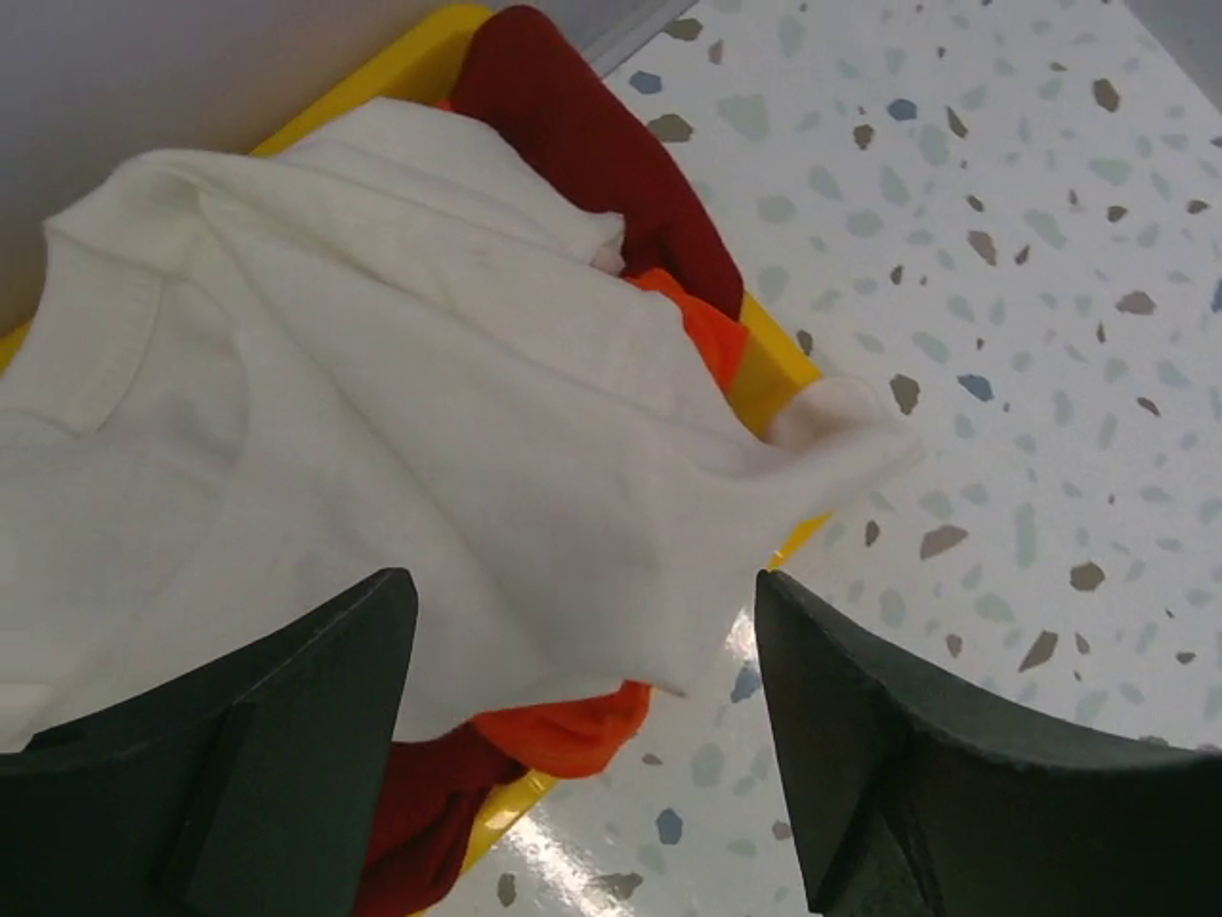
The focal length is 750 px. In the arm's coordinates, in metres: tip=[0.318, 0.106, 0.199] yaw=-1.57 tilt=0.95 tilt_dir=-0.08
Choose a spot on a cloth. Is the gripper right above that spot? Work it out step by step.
Cloth: at (527, 85)
Spot straight below the gripper: (568, 576)
Offset right in the picture ≈ -0.014 m
Offset up in the picture ≈ 0.180 m
Picture right, in the arm's axes = (cos(yaw), sin(yaw)) = (cos(-1.57), sin(-1.57)) = (0.001, -1.000)
Picture up, in the arm's axes = (-sin(yaw), cos(yaw)) = (1.000, 0.001)
Move = offset right · picture right + offset up · picture up = -0.014 · (0.001, -1.000) + 0.180 · (1.000, 0.001) = (0.180, 0.014) m
New position = tip + move = (0.318, 0.106) + (0.180, 0.014) = (0.498, 0.120) m
Length of the move = √(0.180² + 0.014²) = 0.181 m
Lined up (within 0.02 m)? 0.181 ≥ 0.02, so no
